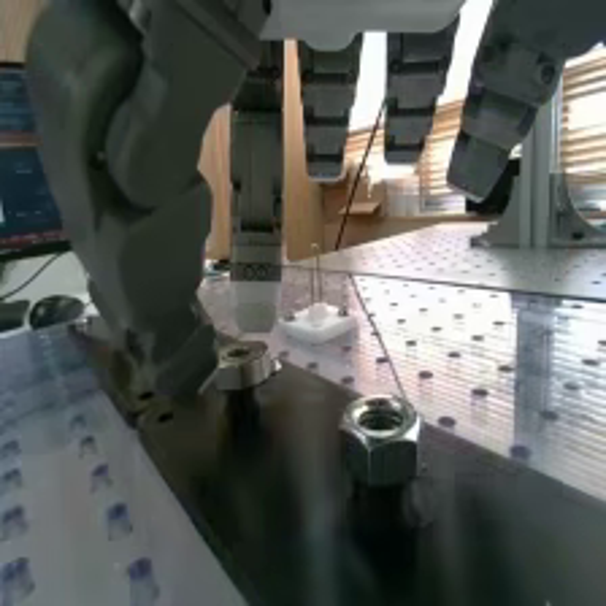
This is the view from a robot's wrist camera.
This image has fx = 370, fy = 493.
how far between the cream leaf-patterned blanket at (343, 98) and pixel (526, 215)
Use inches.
I can't answer that: there isn't a cream leaf-patterned blanket in the photo.
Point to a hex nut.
(380, 442)
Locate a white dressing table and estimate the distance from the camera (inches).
I can't answer that: there isn't a white dressing table in the photo.
